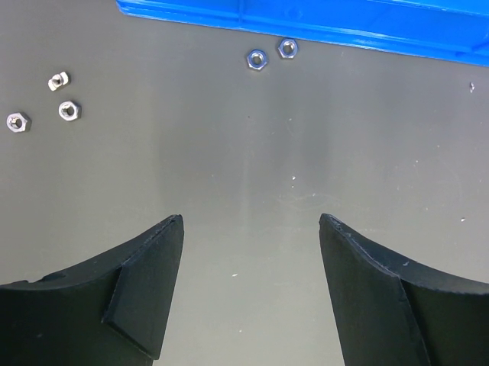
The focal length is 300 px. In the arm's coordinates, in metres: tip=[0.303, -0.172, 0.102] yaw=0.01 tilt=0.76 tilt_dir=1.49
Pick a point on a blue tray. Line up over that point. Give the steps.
Blue tray: pixel (445, 30)
Going straight down, the gripper lands at: (242, 195)
Gap right in the picture ≈ 0.120 m
Gap up in the picture ≈ 0.106 m
Picture right, in the arm's axes = (cos(yaw), sin(yaw)) = (cos(0.01), sin(0.01)) = (1.000, 0.010)
Picture up, in the arm's axes = (-sin(yaw), cos(yaw)) = (-0.010, 1.000)
Move = gap right · picture right + gap up · picture up = 0.120 · (1.000, 0.010) + 0.106 · (-0.010, 1.000) = (0.119, 0.107) m
Target = tip + move = (0.303, -0.172) + (0.119, 0.107) = (0.422, -0.065) m
Distance to move = √(0.119² + 0.107²) = 0.160 m
Lined up before the move (within 0.02 m)? 0.160 ≥ 0.02, so no
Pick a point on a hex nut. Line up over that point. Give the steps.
Hex nut: pixel (59, 80)
Going straight down, the gripper lands at: (242, 195)
Gap right in the picture ≈ -0.131 m
Gap up in the picture ≈ 0.087 m
Picture right, in the arm's axes = (cos(yaw), sin(yaw)) = (cos(0.01), sin(0.01)) = (1.000, 0.010)
Picture up, in the arm's axes = (-sin(yaw), cos(yaw)) = (-0.010, 1.000)
Move = gap right · picture right + gap up · picture up = -0.131 · (1.000, 0.010) + 0.087 · (-0.010, 1.000) = (-0.132, 0.086) m
Target = tip + move = (0.303, -0.172) + (-0.132, 0.086) = (0.171, -0.086) m
Distance to move = √((-0.132)² + 0.086²) = 0.158 m
Lined up before the move (within 0.02 m)? 0.158 ≥ 0.02, so no
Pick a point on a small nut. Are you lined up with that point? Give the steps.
Small nut: pixel (17, 121)
Going straight down, the gripper lands at: (242, 195)
Gap right in the picture ≈ -0.165 m
Gap up in the picture ≈ 0.059 m
Picture right, in the arm's axes = (cos(yaw), sin(yaw)) = (cos(0.01), sin(0.01)) = (1.000, 0.010)
Picture up, in the arm's axes = (-sin(yaw), cos(yaw)) = (-0.010, 1.000)
Move = gap right · picture right + gap up · picture up = -0.165 · (1.000, 0.010) + 0.059 · (-0.010, 1.000) = (-0.166, 0.057) m
Target = tip + move = (0.303, -0.172) + (-0.166, 0.057) = (0.137, -0.115) m
Distance to move = √((-0.166)² + 0.057²) = 0.176 m
Lined up (within 0.02 m)? 0.176 ≥ 0.02, so no
